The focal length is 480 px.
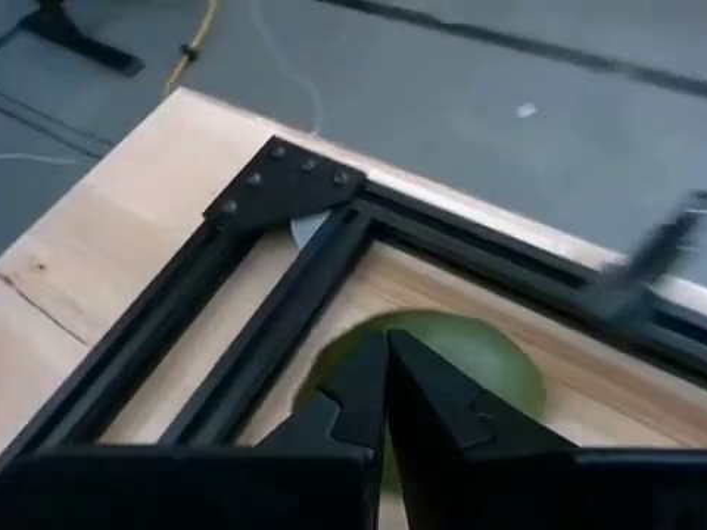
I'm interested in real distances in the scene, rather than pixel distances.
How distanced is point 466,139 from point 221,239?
51.58 inches

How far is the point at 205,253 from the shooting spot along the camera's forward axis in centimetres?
23.4

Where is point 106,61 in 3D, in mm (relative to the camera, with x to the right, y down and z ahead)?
(-976, -807, 1870)

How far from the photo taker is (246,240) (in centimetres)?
24.2

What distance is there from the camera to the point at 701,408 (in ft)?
0.605

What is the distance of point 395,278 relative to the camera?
0.231 m

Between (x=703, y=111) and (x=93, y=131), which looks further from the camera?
(x=93, y=131)

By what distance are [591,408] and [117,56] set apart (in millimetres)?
2168

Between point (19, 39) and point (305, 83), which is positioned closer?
point (305, 83)

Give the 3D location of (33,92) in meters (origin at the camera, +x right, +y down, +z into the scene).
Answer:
(-1.265, -0.683, 1.857)

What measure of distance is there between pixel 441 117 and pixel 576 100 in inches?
16.02

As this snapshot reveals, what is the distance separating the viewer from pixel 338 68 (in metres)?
1.680

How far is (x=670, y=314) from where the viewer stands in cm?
18.5

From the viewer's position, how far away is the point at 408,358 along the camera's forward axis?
0.086m

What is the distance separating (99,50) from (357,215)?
2.143m

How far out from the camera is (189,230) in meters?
0.256

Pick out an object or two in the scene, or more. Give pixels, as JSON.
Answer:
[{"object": "stray green fruit", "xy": [482, 364]}]

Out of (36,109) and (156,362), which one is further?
(36,109)
